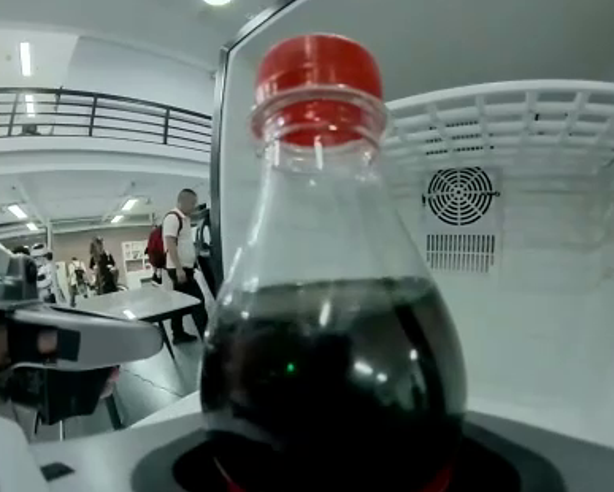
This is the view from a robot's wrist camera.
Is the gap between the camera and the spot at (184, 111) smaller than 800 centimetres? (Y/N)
Y

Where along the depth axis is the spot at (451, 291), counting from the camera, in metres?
about 0.276 metres

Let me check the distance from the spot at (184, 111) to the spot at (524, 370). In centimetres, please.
about 554.5 centimetres

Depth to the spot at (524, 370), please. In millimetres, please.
about 197 millimetres

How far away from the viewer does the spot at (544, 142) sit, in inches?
about 5.9 inches

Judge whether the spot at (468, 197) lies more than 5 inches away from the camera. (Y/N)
Y

